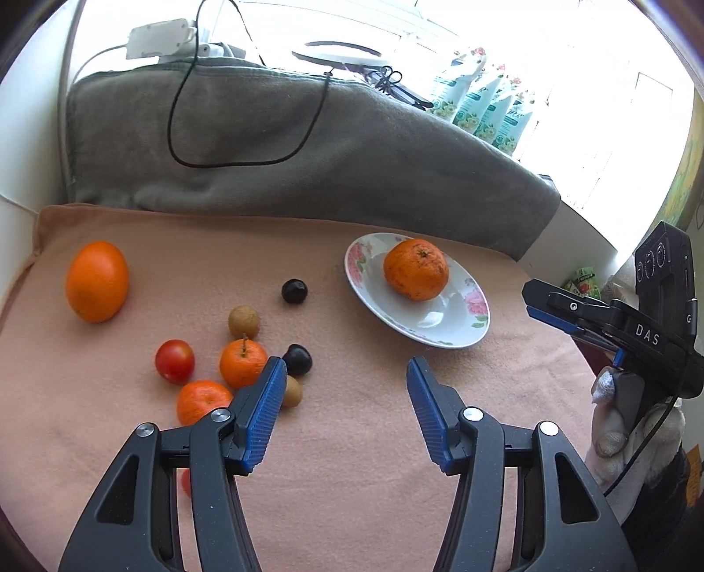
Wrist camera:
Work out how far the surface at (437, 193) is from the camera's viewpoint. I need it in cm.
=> 35.2
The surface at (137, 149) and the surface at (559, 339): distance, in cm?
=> 67.3
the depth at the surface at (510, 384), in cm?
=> 25.2
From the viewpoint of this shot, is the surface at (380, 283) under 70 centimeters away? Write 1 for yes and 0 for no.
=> 1
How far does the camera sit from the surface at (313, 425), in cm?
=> 17.6
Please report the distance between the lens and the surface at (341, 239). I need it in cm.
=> 34.6
